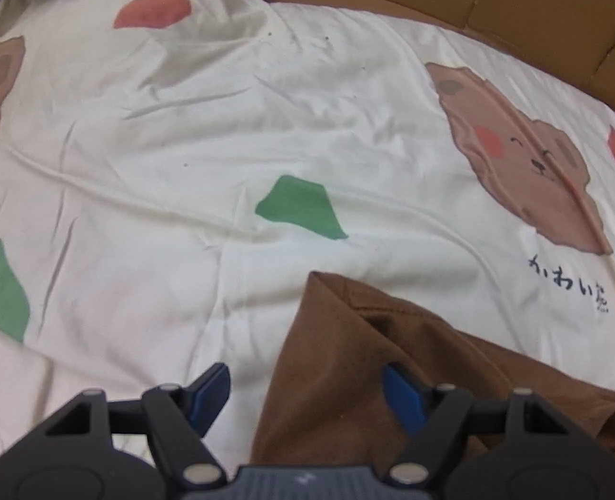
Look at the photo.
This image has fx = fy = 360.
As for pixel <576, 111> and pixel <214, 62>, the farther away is pixel <576, 111>.
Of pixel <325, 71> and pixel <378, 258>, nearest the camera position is pixel <378, 258>.
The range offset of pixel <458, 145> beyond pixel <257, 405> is 3.5 inches.
